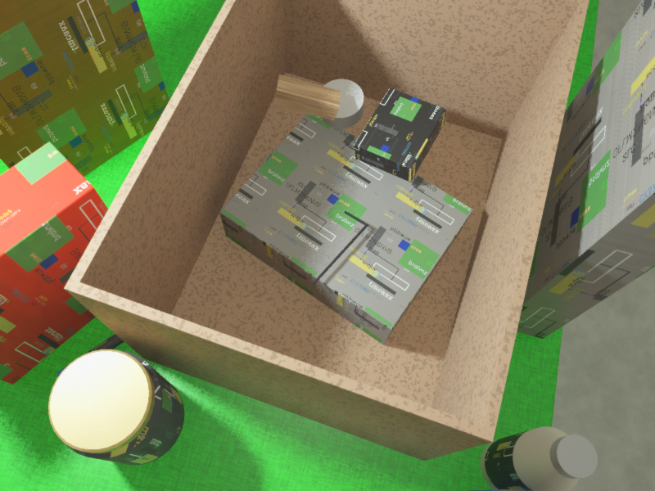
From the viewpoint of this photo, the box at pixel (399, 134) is 60.0 centimetres away.
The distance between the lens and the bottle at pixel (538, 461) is 45.2 centimetres.
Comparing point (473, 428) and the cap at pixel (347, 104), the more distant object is the cap at pixel (347, 104).
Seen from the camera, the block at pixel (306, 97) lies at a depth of 58.8 centimetres.
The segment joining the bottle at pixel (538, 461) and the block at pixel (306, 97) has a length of 39.1 centimetres.
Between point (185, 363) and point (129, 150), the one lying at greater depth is point (129, 150).
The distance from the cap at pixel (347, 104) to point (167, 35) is 29.7 centimetres.
